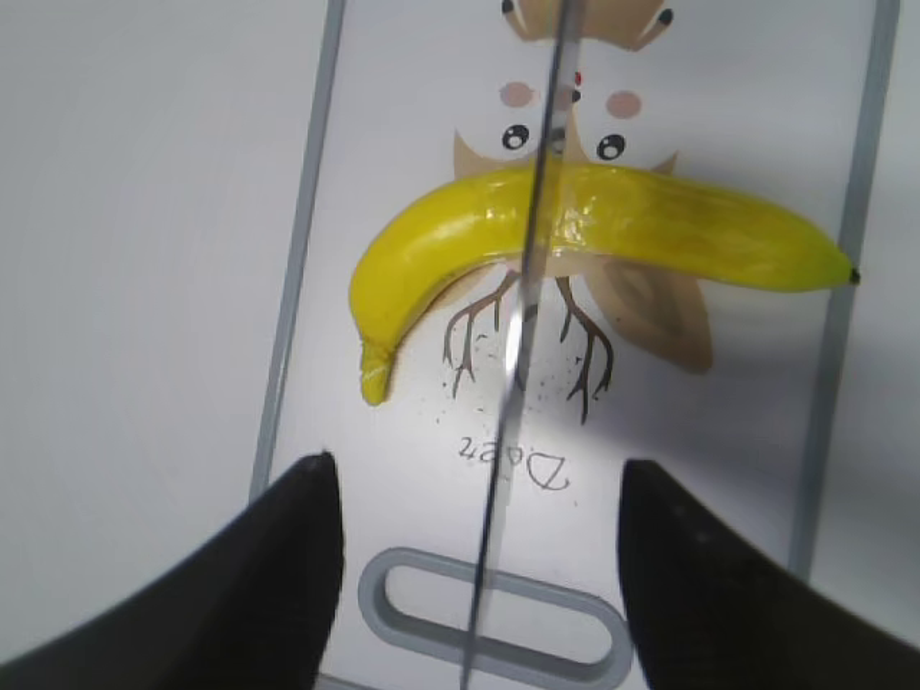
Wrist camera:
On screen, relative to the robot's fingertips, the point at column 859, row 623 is lower.
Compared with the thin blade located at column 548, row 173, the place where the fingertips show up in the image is lower.
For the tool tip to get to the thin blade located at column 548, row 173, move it 2.6 centimeters right, 3.6 centimeters up and 14.7 centimeters forward.
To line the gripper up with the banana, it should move 7.7 centimeters right and 1.9 centimeters up.
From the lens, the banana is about 23.4 centimeters away.
